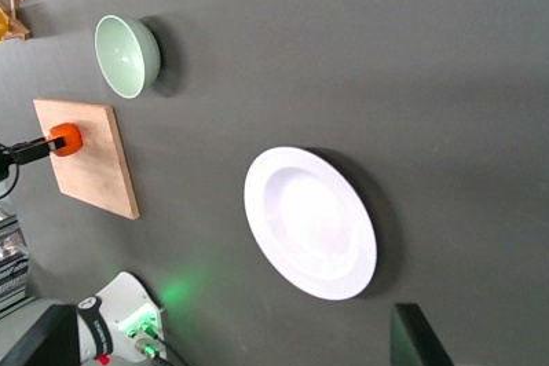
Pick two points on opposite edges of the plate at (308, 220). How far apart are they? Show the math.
Actual size: about 21.8 cm
Opposite edges: (257, 157), (362, 288)
Size in the image = sqrt((362 - 257)^2 + (288 - 157)^2) = 168 px
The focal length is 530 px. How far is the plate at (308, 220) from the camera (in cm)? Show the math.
Distance from the camera = focal length * actual size / size in the image = 530 * 21.8 / 168 = 68.8 cm
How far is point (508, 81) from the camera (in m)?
0.495
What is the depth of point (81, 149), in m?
1.145
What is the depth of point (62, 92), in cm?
115.4
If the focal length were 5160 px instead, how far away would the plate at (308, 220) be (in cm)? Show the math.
Distance from the camera = focal length * actual size / size in the image = 5160 * 21.8 / 168 = 669.6 cm
